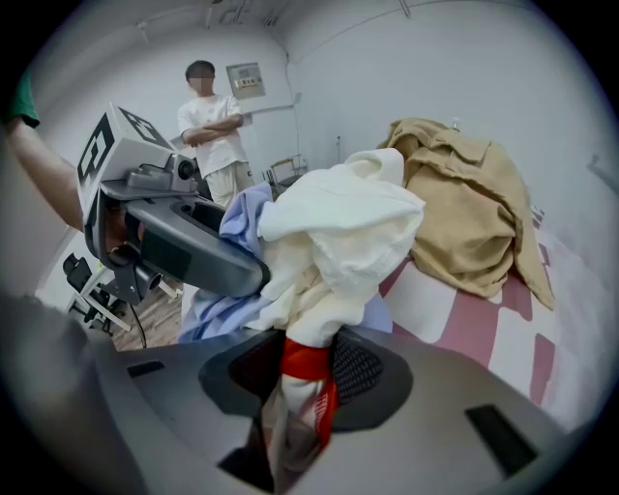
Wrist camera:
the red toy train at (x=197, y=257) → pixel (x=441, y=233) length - Not in this picture
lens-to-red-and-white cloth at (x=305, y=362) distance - 0.075m
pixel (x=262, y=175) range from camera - 2.051m
